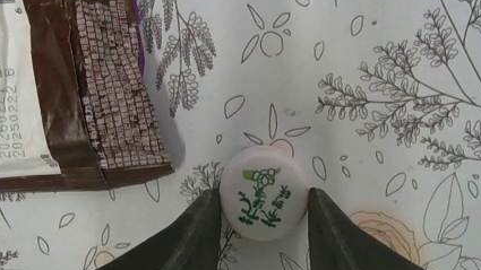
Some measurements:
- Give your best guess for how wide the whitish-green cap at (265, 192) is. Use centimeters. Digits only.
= 2.9
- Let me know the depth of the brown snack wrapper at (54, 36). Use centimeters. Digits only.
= 12.7
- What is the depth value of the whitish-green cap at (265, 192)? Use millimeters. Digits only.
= 143
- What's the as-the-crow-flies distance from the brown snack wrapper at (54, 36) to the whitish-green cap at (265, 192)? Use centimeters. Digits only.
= 7.8
